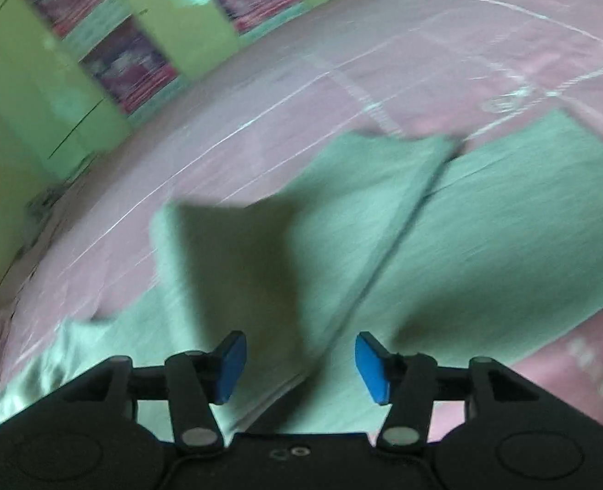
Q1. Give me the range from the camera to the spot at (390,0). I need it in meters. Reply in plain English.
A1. Along the camera's viewing axis, the spot at (390,0) is 0.673 m out.

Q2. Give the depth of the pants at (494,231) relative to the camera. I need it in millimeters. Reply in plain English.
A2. Along the camera's viewing axis, the pants at (494,231) is 180 mm out.

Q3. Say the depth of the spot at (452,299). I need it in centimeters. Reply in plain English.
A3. In this image, the depth of the spot at (452,299) is roughly 17.1 cm.

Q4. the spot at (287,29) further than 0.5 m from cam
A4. Yes

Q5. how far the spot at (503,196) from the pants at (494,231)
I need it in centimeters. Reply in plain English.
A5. The pants at (494,231) lies at a distance from the spot at (503,196) of about 2.9 cm.

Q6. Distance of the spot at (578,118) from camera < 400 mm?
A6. Yes

